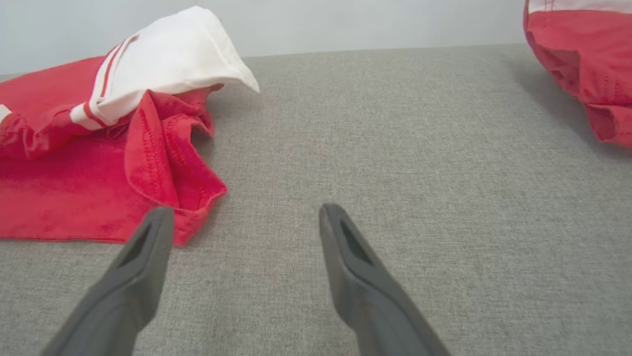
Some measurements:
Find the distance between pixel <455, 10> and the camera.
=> 0.523 metres
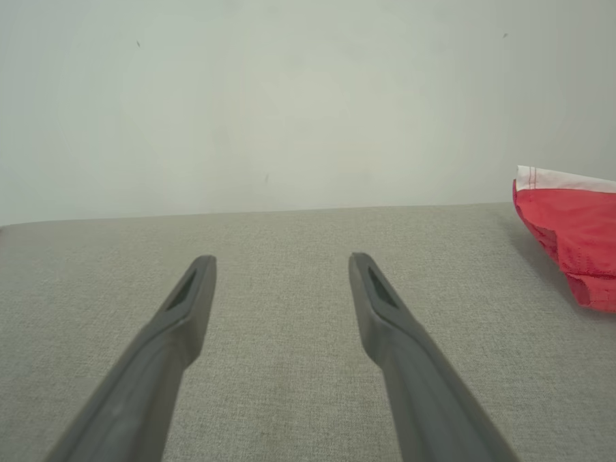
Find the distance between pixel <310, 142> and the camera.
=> 0.561 metres
